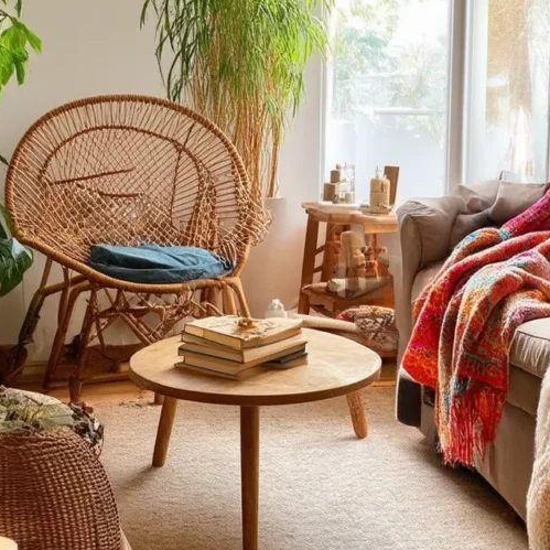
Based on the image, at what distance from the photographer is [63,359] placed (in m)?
3.94

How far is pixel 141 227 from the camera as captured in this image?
12.3ft

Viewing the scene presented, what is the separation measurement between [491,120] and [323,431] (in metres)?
1.58

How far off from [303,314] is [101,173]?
883 mm

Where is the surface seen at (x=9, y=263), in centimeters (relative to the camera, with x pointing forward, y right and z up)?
(264, -65, 3)

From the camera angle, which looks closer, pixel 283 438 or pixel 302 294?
pixel 283 438

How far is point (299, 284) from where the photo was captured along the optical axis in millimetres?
4280

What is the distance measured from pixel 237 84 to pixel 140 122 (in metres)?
0.44

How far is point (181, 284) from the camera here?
331 cm

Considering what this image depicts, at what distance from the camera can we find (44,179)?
359cm

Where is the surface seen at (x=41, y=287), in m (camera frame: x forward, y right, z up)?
(3.74, -0.81, -0.04)

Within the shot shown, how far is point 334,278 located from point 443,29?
111cm

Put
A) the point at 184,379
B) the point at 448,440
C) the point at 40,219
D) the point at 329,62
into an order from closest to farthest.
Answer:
the point at 184,379 → the point at 448,440 → the point at 40,219 → the point at 329,62

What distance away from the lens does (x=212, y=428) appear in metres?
3.20

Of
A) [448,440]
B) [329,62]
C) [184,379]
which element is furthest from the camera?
[329,62]

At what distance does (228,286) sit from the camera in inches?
135

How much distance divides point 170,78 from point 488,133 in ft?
4.15

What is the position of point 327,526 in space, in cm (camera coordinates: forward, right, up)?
(249, 12, -57)

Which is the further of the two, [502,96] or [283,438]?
[502,96]

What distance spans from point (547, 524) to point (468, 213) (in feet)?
3.97

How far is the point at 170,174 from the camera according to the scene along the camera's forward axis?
12.8ft

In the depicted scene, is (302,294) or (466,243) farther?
(302,294)

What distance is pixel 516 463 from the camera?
248 cm
